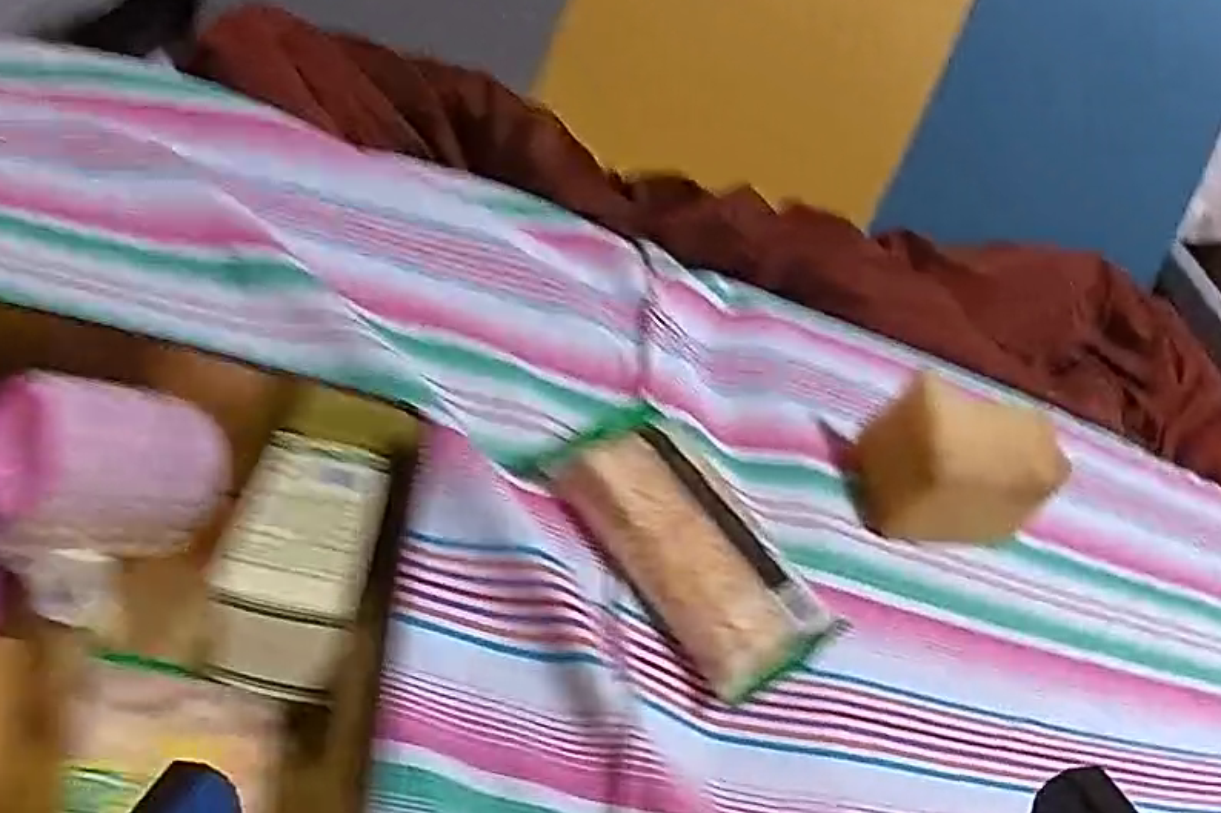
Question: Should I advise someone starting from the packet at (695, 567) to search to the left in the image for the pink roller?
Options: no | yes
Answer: yes

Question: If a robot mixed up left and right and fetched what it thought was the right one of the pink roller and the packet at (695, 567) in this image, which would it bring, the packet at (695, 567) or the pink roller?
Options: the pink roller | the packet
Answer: the pink roller

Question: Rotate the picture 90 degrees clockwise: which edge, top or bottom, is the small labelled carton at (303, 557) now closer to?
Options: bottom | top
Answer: top

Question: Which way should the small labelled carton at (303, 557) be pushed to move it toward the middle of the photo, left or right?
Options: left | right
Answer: right

